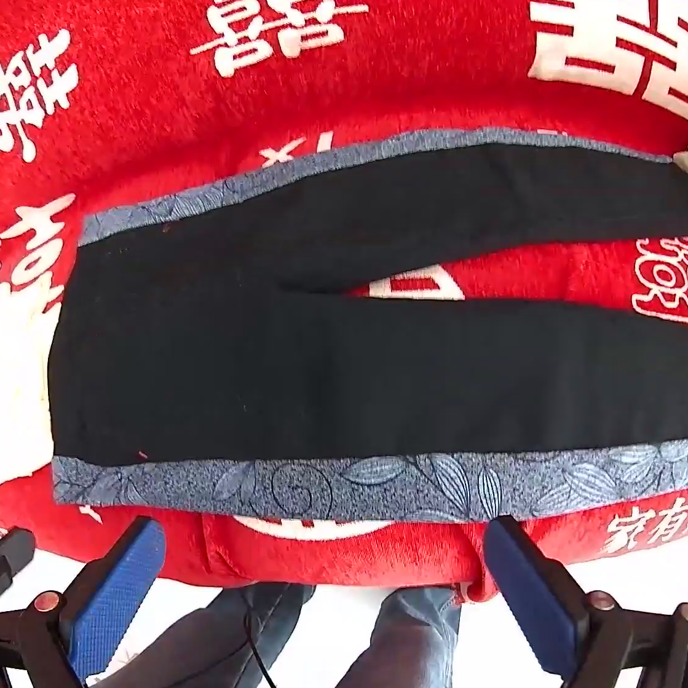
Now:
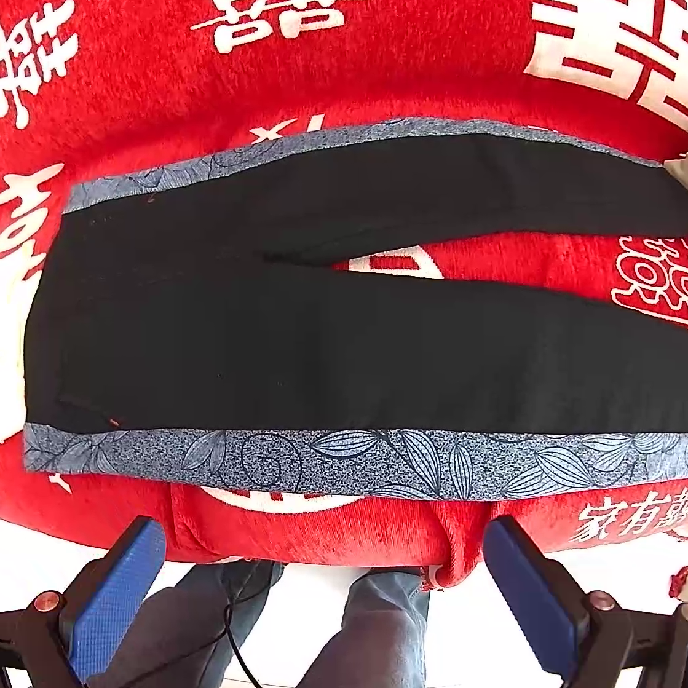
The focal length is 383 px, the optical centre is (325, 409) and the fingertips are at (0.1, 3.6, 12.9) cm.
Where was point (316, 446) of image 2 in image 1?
[346, 474]
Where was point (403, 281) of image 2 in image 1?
[420, 305]
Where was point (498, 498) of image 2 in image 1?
[528, 517]
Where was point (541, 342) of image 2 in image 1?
[563, 358]
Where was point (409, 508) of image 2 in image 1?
[440, 530]
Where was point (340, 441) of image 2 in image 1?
[369, 468]
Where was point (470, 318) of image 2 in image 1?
[492, 338]
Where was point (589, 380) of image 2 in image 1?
[612, 392]
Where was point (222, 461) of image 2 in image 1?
[253, 491]
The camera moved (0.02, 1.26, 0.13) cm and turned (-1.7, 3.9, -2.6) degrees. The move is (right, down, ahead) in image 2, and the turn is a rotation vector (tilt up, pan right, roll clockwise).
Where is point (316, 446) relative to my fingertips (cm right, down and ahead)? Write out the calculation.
In image 1: (346, 474)
Lens distortion: small
Corrected for the turn = (346, 474) rotated by (1.7, -3.9, 2.6) degrees = (317, 463)
Parallax in y = 463 - 446 = 17 px
Pixels from centre = 463 - 409 = 54 px
Depth = (focal length × move down - pixels from centre × move ahead) / parallax = (383 × 1.26 - 54 × 0.13) / 17 = (482.58 - 7.02) / 17 = 475.56 / 17 = 28.0 cm
Right of the camera = (x - centre x) × depth / focal length = (316 - 325) × 28.0 / 383 = -0.7 cm
Down from the camera = (y - centre y) × depth / focal length = (446 - 409) × 28.0 / 383 = 2.7 cm
From the fingertips = (right, down, depth) - fingertips = (-0.7, 2.7, 28.0) - (0.1, 3.6, 12.9) = (-0.8, -0.9, 15.1) cm
Between the fingers? no
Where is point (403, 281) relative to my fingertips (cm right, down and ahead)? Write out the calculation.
In image 1: (420, 305)
Lens distortion: too large to triangulate
Estimated depth ≈ 27.9 cm
Right of the camera ≈ 6.0 cm
Down from the camera ≈ -9.9 cm
From the fingertips = (right, down, depth) - fingertips = (6.0, -9.9, 27.9) - (0.1, 3.6, 12.9) = (5.9, -13.5, 15.0) cm
Between the fingers? no
